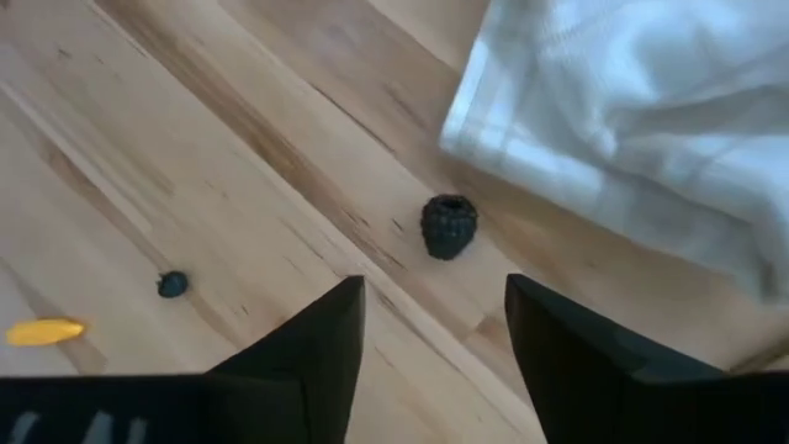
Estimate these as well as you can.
Input: A scan reads the image's pixels row by row starting from the bottom. Which does it reach first, the dark berry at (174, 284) or the blackberry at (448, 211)?
Output: the dark berry
Input: Scanning the photo from top to bottom, which of the blackberry or the dark berry would you reach last?
Output: the dark berry
Input: To line the blackberry up horizontally with the dark berry in the image, which way should it not slide, right or left?
Output: right
Input: Which direction of camera yaw, right or left, would take the dark berry farther from the middle of the image?
Output: right
Input: Would cropping away the right half of the photo leave the part of the white checked cloth at (620, 110) in it?
Output: no
